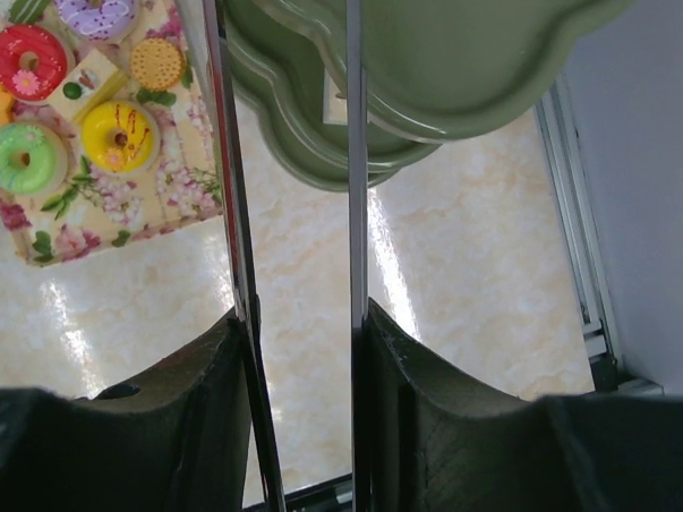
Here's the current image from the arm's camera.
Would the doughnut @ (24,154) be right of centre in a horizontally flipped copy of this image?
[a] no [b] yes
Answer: [b] yes
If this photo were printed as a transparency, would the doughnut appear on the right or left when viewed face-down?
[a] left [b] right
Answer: [b] right
